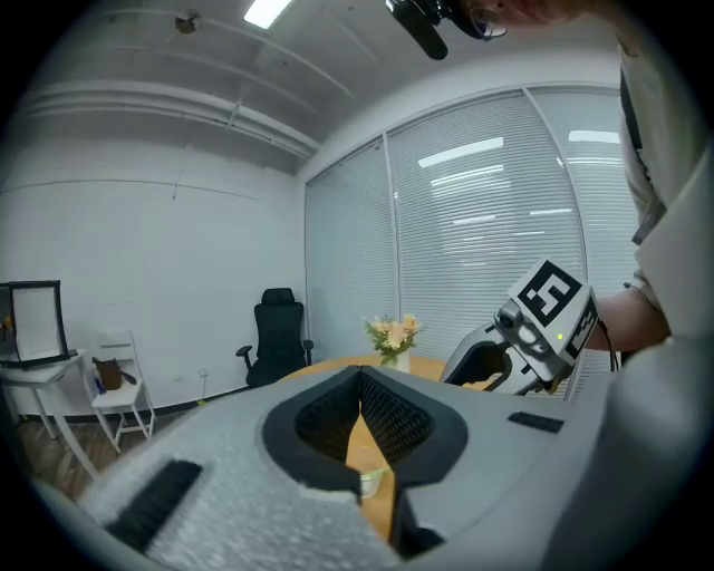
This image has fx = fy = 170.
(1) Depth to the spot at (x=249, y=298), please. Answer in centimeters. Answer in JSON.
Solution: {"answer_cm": 164.0}
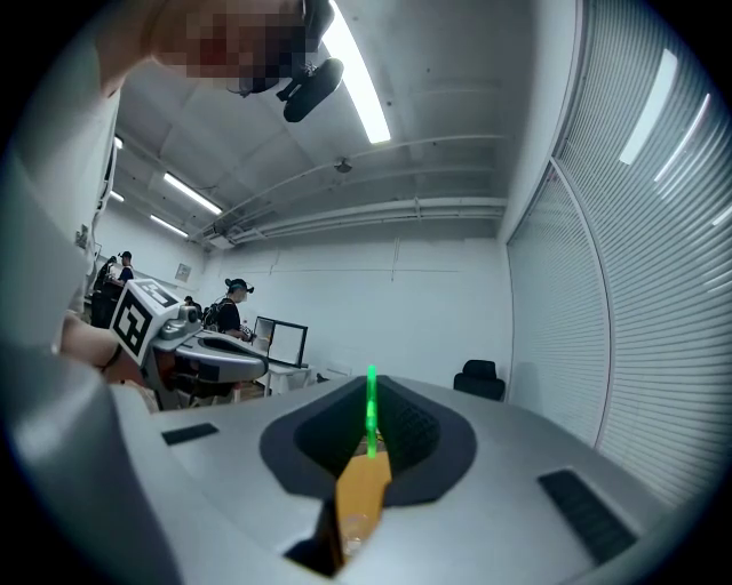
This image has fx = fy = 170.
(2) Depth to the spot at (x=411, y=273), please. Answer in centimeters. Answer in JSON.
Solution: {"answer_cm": 224.4}
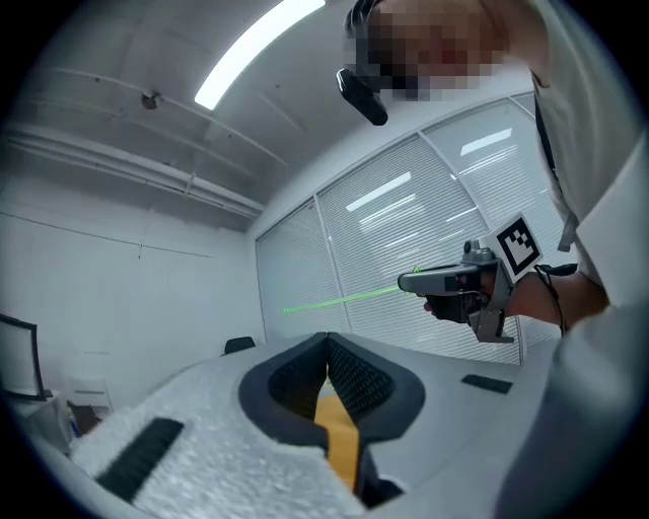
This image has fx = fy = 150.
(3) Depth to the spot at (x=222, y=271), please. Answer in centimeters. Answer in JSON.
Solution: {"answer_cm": 178.3}
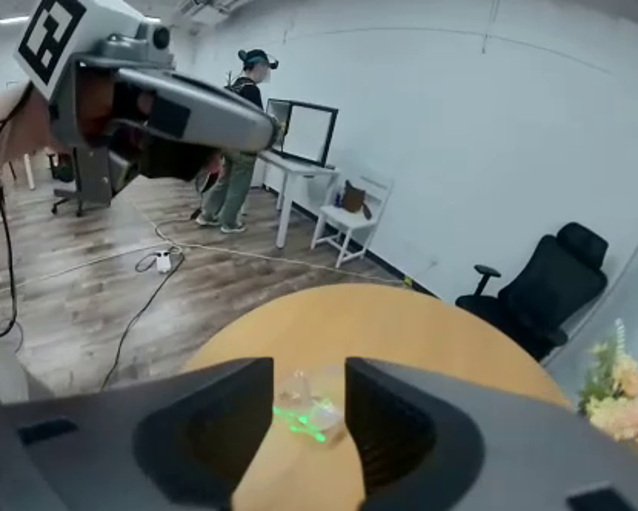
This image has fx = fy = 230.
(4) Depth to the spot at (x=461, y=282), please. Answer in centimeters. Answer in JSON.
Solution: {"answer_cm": 180.9}
